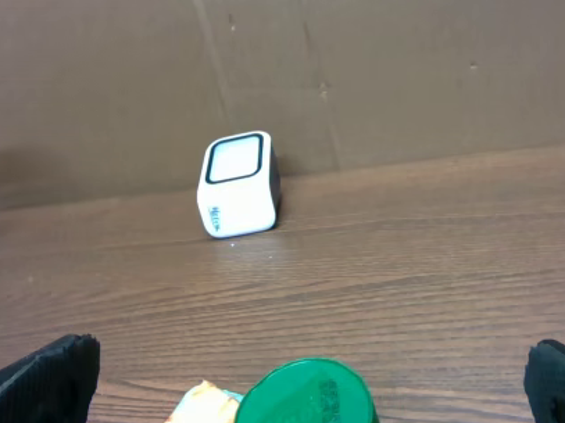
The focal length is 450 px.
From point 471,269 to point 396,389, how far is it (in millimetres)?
137

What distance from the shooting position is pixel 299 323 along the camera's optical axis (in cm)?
38.3

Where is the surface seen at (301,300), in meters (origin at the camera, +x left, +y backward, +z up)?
(-0.018, -0.407, -0.080)

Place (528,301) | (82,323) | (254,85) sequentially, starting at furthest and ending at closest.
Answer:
(254,85)
(82,323)
(528,301)

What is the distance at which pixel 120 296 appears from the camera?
0.501 meters

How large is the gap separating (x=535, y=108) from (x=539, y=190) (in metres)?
0.131

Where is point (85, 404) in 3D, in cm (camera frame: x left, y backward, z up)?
(4.0, -9.6, -4.0)

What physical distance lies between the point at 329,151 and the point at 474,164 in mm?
198

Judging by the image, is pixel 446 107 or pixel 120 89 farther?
pixel 120 89

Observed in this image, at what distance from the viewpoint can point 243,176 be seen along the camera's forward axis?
53.6cm

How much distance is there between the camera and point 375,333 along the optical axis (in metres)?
0.348

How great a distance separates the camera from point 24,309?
1.741ft

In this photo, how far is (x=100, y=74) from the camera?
69.4 centimetres

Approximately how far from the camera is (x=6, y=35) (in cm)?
71.0

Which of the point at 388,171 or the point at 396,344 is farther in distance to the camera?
the point at 388,171

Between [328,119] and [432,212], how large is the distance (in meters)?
0.215

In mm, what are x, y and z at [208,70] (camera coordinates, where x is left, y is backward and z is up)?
(102, -634, 199)

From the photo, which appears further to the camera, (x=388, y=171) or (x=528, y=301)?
(x=388, y=171)

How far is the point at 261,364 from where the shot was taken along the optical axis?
1.158ft

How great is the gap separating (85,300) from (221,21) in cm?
38.3

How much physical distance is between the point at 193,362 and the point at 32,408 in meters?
0.311

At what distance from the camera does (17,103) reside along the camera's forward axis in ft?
2.541

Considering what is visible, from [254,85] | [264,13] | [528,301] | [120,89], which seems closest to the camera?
[528,301]
